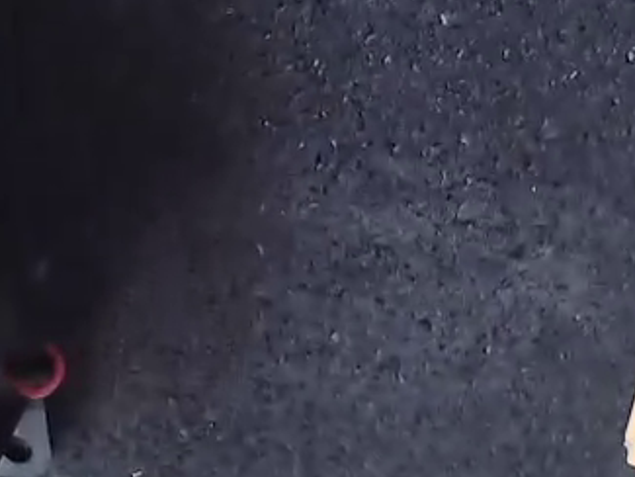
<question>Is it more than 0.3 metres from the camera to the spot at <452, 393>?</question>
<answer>no</answer>
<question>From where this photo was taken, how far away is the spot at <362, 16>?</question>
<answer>0.122 metres</answer>
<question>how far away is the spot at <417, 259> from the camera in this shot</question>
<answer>0.134 metres</answer>
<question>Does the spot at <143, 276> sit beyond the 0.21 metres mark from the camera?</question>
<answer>no</answer>
